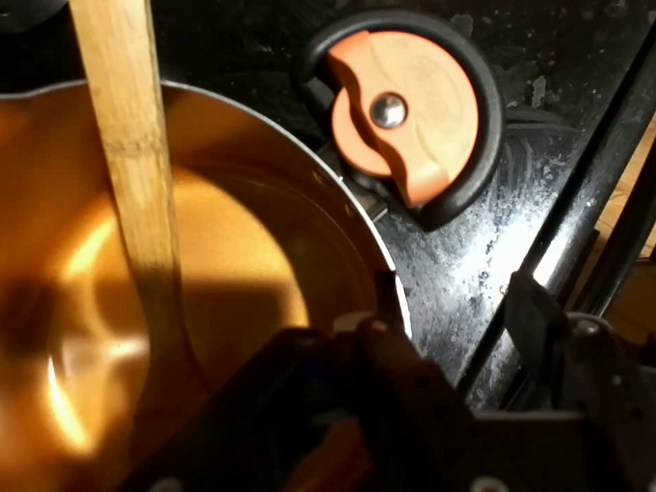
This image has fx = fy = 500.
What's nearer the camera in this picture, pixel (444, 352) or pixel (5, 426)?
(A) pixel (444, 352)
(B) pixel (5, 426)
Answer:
(B)
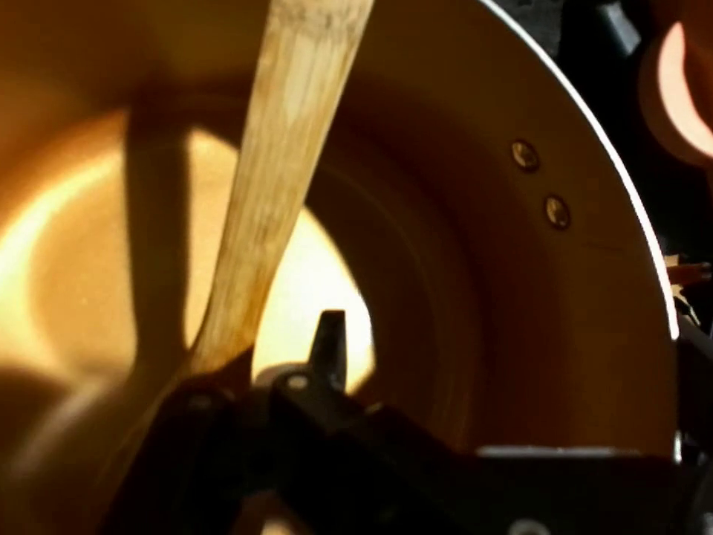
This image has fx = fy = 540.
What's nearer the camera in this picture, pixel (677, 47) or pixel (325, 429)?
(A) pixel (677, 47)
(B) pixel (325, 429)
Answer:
(B)
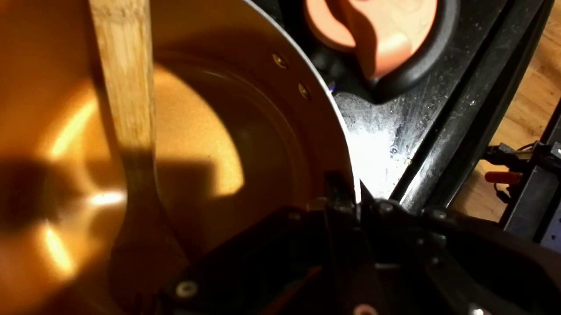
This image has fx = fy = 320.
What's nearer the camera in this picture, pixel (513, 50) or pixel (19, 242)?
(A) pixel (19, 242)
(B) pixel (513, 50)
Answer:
(A)
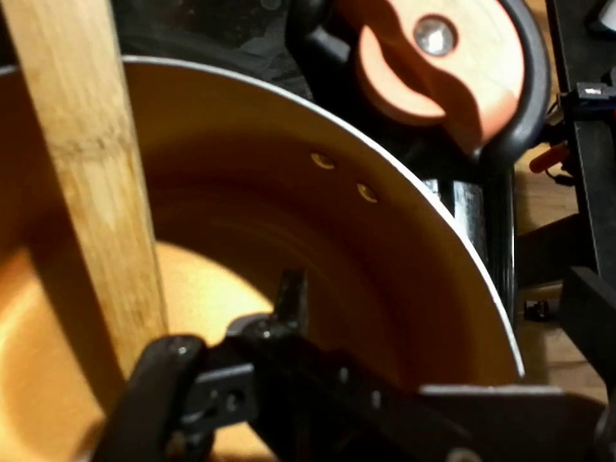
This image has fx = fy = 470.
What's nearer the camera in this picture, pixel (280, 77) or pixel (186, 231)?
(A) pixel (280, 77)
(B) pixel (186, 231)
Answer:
(B)
